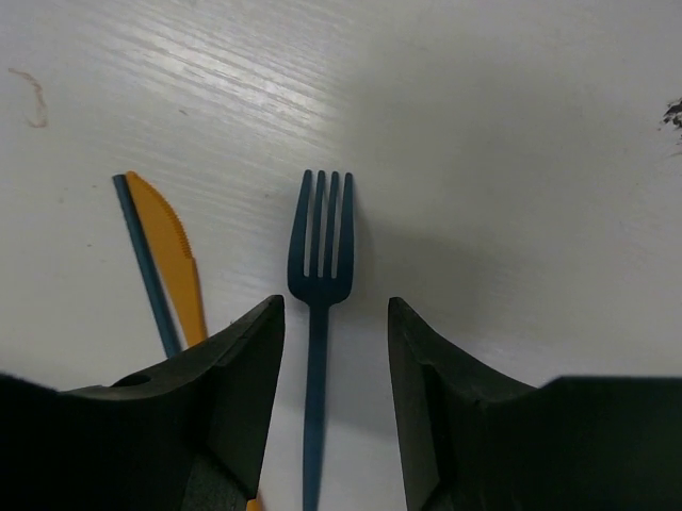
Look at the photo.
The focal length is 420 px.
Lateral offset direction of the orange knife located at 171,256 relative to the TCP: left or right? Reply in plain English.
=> Should be left.
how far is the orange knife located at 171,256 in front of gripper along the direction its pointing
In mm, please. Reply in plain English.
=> 19 millimeters from the fingertips.
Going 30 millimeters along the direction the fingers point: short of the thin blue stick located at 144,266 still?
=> nope
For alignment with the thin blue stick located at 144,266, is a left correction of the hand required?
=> yep
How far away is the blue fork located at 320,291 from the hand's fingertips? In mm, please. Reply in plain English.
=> 7 millimeters, roughly.
